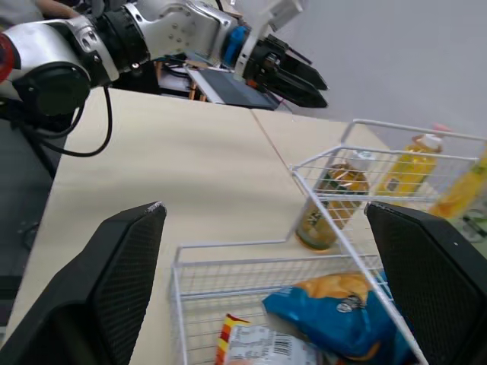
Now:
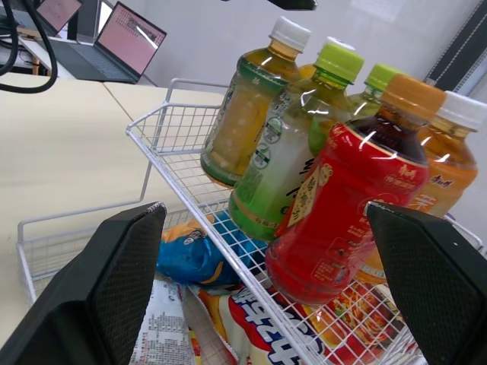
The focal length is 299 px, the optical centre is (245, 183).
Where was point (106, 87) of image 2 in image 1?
[253, 113]
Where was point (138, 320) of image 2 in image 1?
on the gripper
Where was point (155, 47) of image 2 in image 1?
hidden
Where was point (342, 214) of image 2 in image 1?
out of view
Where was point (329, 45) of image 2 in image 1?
out of view
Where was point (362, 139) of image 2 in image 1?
out of view
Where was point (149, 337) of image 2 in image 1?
out of view
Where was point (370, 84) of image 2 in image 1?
out of view
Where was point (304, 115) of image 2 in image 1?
out of view
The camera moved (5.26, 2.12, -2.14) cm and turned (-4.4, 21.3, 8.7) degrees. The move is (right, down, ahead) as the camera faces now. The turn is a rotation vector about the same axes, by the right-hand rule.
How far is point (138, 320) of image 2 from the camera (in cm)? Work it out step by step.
Match in image 1: it moves with the camera, so can't triangulate
Depth ≈ 7.7 cm
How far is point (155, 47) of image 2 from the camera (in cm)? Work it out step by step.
Match in image 1: hidden, so can't triangulate
Depth ≈ 117.9 cm
